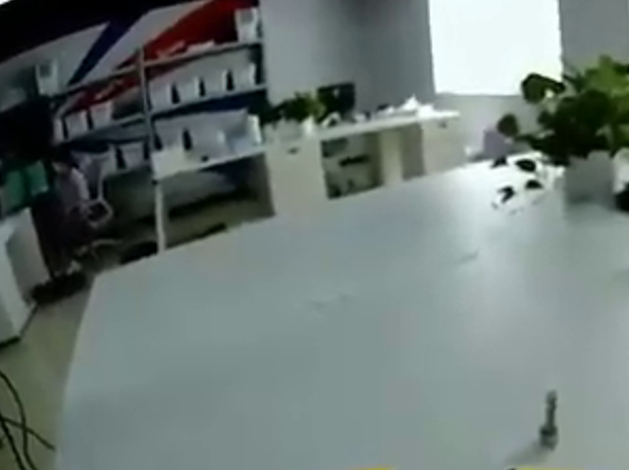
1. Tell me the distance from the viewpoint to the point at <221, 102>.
586.0 centimetres
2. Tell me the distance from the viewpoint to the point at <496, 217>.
93.8 centimetres
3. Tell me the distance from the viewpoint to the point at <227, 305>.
77.9 centimetres
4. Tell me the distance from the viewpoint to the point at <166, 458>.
43.9 centimetres
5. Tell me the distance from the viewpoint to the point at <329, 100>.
410.3 centimetres
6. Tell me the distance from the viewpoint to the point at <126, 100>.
552.3 centimetres
